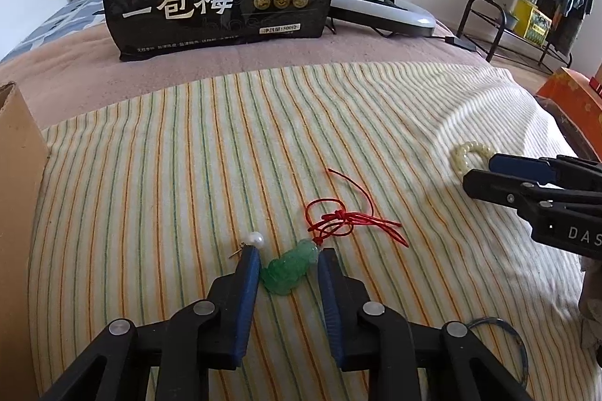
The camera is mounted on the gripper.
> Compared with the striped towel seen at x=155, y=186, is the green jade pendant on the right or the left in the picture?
Right.
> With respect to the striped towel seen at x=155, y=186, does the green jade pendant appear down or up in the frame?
Down.
